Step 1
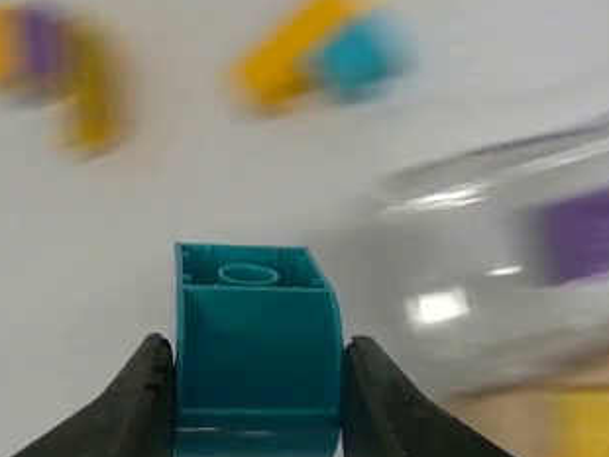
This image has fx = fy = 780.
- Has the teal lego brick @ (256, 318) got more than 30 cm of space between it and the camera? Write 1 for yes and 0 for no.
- 0
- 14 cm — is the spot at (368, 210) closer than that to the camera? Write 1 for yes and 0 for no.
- 0
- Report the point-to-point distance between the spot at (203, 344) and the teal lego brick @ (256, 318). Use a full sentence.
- The distance of the spot at (203, 344) from the teal lego brick @ (256, 318) is about 1.1 cm.
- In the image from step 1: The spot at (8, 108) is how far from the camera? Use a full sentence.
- The image puts the spot at (8, 108) at a depth of 38.6 cm.
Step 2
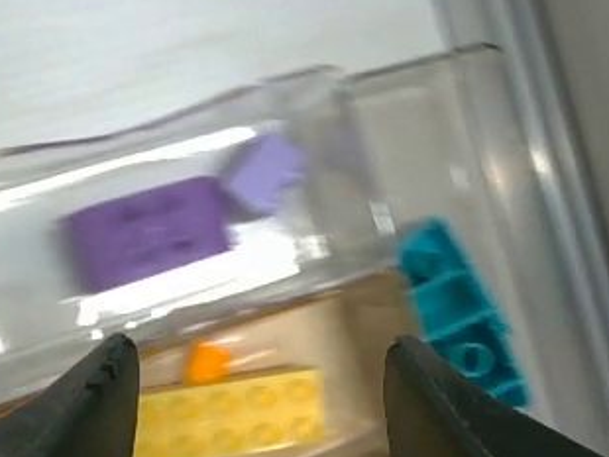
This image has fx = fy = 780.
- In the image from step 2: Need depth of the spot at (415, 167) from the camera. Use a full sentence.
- From the lens, the spot at (415, 167) is about 36.8 cm away.
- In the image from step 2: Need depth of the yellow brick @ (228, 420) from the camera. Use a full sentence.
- The camera sees the yellow brick @ (228, 420) at a depth of 31.0 cm.
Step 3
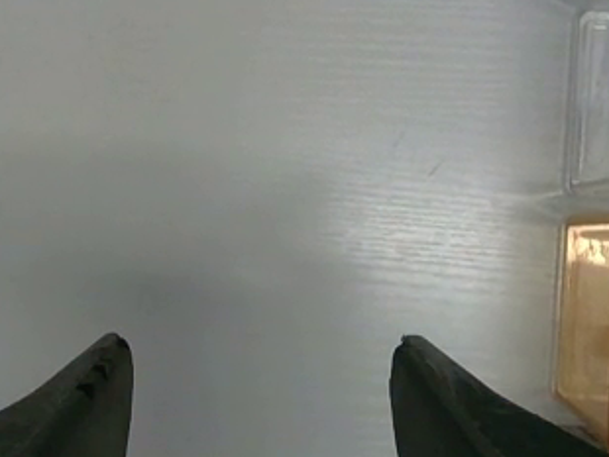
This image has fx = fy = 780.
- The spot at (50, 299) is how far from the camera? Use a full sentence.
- The spot at (50, 299) has a depth from the camera of 29.6 cm.
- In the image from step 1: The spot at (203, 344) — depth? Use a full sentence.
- The spot at (203, 344) is at a depth of 13.8 cm.
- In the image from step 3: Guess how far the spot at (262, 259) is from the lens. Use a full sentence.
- The z-distance from the camera to the spot at (262, 259) is 29.7 cm.
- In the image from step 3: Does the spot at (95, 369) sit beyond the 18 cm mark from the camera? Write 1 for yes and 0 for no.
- 0
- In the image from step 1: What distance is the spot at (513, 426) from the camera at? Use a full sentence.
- In camera coordinates, the spot at (513, 426) has a depth of 32.6 cm.
